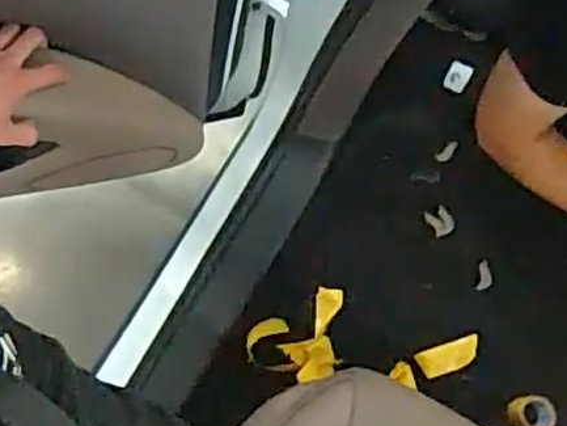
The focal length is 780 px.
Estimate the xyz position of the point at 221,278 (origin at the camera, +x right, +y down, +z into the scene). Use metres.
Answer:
(-0.092, 0.095, 1.137)

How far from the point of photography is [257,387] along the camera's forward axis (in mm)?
1081

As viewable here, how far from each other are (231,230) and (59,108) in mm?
457

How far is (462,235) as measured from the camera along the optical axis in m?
1.215

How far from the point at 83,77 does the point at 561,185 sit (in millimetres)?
730

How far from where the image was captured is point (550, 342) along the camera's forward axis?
1.210 meters

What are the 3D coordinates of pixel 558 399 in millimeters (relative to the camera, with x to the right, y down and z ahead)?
(393, 269, 1204)

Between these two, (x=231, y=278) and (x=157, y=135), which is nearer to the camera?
(x=157, y=135)

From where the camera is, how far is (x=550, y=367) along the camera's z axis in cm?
121.0

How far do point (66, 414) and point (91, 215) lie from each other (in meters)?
1.000

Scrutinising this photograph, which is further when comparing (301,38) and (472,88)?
(472,88)

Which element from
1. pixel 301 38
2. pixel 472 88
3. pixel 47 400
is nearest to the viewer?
pixel 47 400

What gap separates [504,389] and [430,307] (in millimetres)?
160

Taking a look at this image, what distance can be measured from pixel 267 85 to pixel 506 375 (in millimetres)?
552

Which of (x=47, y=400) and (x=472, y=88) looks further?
(x=472, y=88)

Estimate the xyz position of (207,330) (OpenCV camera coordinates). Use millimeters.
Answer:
(-112, 169, 1122)

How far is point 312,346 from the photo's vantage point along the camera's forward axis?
3.580 feet

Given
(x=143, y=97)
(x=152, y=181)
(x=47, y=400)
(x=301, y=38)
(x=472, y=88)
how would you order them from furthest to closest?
(x=152, y=181) → (x=472, y=88) → (x=301, y=38) → (x=143, y=97) → (x=47, y=400)

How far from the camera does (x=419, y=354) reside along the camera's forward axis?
1165mm

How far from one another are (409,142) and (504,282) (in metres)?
0.252

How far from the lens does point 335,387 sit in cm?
80.2

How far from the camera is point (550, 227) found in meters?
1.196

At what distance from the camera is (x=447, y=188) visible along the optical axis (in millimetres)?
1223
